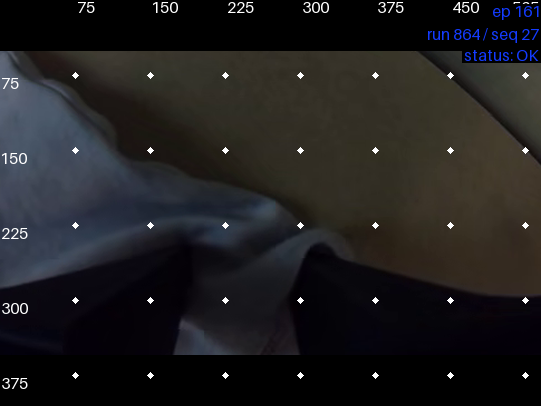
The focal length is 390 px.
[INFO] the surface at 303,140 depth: 12cm
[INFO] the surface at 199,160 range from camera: 12cm
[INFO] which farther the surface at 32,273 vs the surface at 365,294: The surface at 32,273
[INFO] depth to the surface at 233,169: 12cm
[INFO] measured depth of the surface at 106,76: 11cm
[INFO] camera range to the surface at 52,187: 10cm
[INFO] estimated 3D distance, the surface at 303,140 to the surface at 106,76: 7cm
